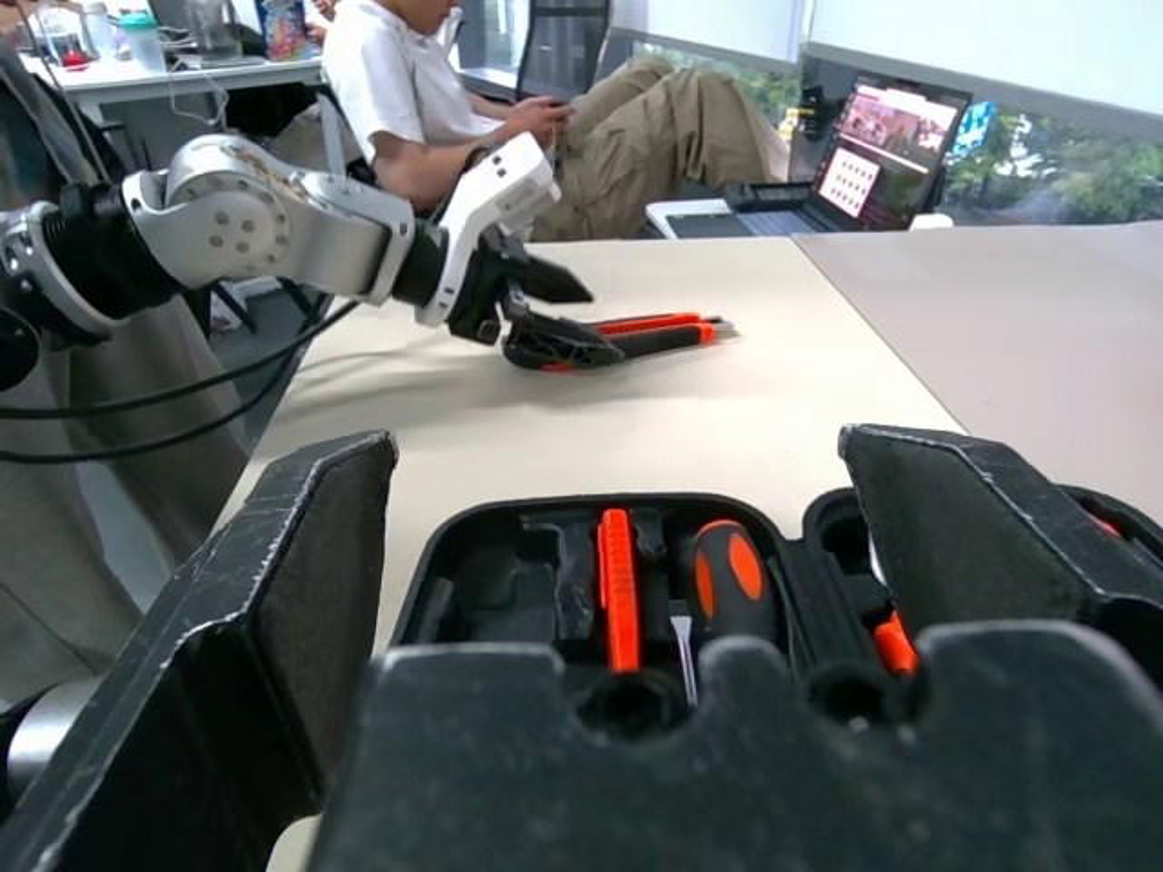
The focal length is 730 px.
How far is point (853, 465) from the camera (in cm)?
10.2
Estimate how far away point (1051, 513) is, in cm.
6.6
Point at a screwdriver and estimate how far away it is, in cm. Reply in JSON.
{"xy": [733, 589], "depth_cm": 25.3}
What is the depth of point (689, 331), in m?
0.467
